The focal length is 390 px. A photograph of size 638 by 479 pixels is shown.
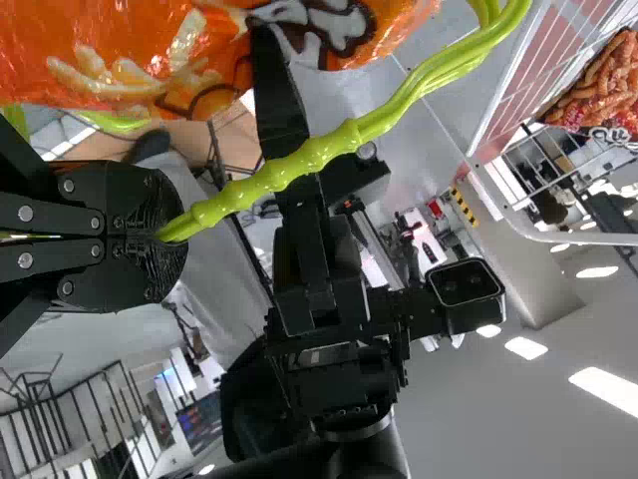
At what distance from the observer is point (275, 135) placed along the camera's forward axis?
6.99 inches

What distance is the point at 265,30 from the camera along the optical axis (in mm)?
175

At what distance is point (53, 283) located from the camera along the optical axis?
12.9 cm

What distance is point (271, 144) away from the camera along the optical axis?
0.582 feet

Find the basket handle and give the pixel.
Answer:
(289, 171)

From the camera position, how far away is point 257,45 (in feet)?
0.579

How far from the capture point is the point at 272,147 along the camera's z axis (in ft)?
0.581
